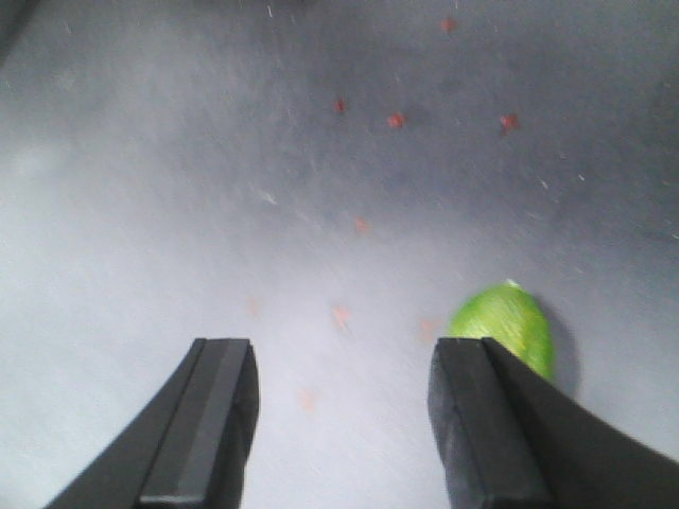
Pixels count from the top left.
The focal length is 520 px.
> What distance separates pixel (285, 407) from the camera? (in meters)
Approx. 0.298 m.
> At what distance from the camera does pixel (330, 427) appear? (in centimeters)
Approx. 28.5 cm.
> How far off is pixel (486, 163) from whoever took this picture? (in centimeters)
Approx. 30.2 cm.
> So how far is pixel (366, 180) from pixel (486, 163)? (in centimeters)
Approx. 7.4 cm.
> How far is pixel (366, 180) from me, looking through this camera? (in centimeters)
Approx. 33.0 cm.
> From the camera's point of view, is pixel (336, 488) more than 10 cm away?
Yes.
